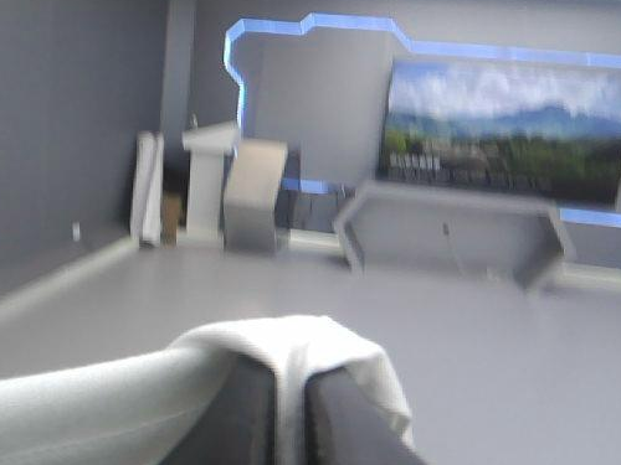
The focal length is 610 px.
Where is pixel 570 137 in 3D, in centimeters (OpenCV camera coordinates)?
(60.4, -22.4, 147.2)

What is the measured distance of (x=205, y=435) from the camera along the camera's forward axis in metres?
0.08

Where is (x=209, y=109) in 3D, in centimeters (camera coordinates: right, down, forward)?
(-25.6, -31.2, 153.8)

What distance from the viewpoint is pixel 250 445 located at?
3.20 inches

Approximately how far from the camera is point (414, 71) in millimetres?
1465

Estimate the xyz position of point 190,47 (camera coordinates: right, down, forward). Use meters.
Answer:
(-0.298, -0.460, 1.507)

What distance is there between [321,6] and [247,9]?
17.8 centimetres

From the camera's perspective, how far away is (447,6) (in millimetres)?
1434

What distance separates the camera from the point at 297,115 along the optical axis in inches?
59.96

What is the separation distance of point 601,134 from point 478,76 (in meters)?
0.31

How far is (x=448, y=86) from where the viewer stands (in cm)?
146.4

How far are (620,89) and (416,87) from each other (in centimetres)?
45.0

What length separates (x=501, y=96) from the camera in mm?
1458

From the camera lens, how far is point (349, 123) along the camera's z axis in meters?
1.51

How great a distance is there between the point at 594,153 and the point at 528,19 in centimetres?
34.7

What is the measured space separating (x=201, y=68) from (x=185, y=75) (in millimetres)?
44

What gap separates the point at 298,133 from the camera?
60.31 inches

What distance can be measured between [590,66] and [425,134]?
0.39 meters
